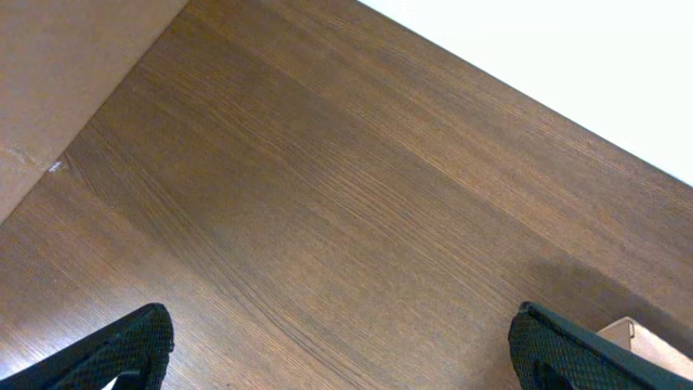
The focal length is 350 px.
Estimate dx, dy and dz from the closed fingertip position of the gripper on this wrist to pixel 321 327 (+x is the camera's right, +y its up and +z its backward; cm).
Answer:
(-3.1, -12.0, -31.7)

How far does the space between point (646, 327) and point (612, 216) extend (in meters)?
0.128

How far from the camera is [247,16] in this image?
0.504 meters

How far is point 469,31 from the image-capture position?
434 mm

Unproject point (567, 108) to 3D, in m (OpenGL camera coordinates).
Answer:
(0.276, 0.110, -0.437)

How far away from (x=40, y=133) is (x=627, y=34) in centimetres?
65.9

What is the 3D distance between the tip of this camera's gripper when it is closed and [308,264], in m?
0.339

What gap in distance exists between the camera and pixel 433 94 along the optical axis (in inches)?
18.19

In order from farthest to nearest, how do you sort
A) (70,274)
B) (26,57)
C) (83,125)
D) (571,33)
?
(83,125) → (70,274) → (26,57) → (571,33)

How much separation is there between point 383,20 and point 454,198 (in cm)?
26.8

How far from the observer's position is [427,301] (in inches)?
16.15

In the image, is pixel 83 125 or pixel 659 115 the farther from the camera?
pixel 83 125

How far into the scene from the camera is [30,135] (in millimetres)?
432

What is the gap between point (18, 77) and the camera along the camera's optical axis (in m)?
0.387

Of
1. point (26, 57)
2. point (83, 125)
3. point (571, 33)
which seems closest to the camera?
point (571, 33)

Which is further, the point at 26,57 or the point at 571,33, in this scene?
the point at 26,57

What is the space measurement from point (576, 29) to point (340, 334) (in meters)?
0.405

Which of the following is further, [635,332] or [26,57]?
[26,57]

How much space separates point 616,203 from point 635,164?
5.6 cm

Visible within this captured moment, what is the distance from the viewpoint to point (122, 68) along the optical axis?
48.8cm

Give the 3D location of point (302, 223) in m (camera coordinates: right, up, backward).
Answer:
(-0.056, -0.034, -0.438)

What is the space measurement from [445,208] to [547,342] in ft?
1.185

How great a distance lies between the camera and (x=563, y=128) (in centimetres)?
44.2

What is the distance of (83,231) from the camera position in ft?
1.489

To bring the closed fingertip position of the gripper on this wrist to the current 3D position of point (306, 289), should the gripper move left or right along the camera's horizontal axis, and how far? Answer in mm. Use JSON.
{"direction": "left", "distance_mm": 48}

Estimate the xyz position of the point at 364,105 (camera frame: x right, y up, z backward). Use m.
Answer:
(0.022, 0.120, -0.465)

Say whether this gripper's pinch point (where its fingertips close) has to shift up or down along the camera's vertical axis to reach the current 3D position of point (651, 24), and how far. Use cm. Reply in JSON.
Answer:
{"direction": "up", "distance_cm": 18.1}
